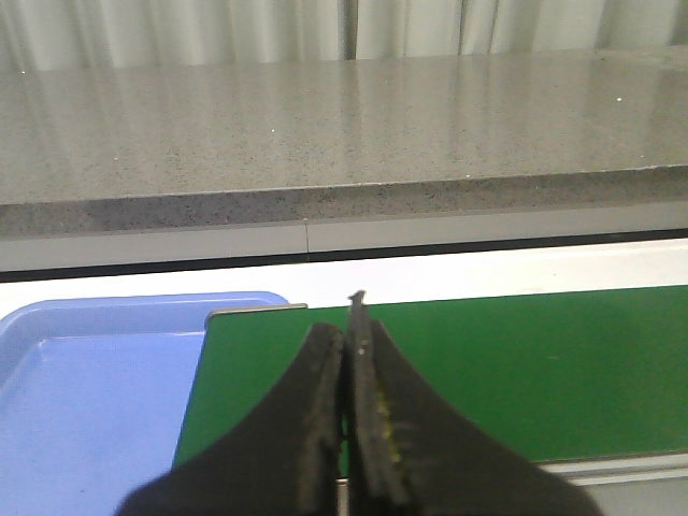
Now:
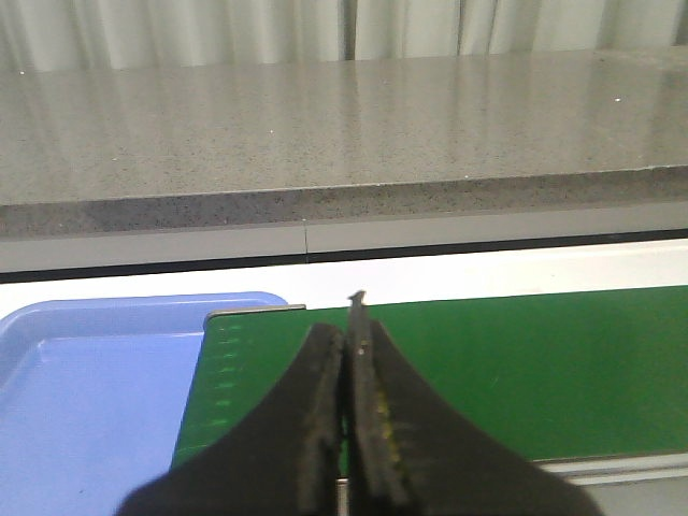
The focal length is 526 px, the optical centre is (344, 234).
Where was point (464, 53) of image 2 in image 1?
[465, 52]
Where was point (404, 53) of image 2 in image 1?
[405, 52]
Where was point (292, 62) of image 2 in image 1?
[293, 62]
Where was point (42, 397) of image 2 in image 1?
[42, 396]
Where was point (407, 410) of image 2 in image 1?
on the gripper
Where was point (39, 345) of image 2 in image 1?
[39, 344]
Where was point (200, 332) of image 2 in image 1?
[201, 332]
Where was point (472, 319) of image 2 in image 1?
[473, 319]
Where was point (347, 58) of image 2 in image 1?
[348, 57]
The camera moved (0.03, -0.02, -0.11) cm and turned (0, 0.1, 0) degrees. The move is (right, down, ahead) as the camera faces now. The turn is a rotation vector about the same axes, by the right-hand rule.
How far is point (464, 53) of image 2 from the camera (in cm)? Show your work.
Same point in image 1: (465, 52)
Lens distortion: small
Corrected for the turn = (465, 52) rotated by (0, -0.1, 0) degrees = (464, 52)
Disparity in y = 52 - 53 = -1 px, too small to triangulate
Estimated depth ≈ 109.0 cm
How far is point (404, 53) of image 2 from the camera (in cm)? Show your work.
Same point in image 1: (405, 52)
Lens distortion: small
Corrected for the turn = (405, 52) rotated by (0, -0.1, 0) degrees = (404, 52)
Disparity in y = 52 - 53 = -1 px, too small to triangulate
Estimated depth ≈ 108.9 cm
